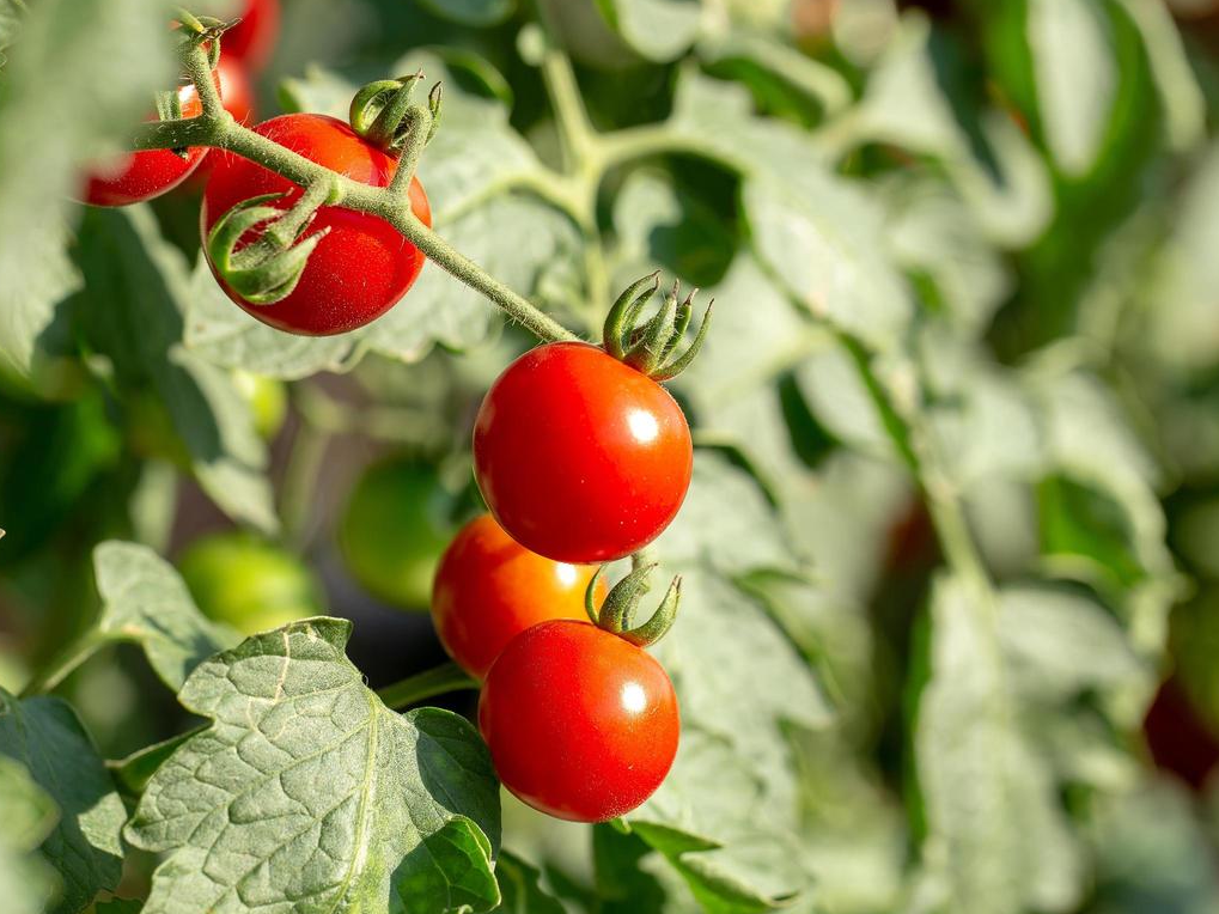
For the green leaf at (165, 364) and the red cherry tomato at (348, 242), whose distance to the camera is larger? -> The green leaf
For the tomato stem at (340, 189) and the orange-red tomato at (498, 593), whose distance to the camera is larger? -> The orange-red tomato
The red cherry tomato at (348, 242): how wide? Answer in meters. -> 0.025 m
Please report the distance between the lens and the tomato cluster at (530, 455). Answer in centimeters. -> 24.1 cm
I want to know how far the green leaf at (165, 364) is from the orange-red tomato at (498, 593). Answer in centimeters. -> 6.2 cm
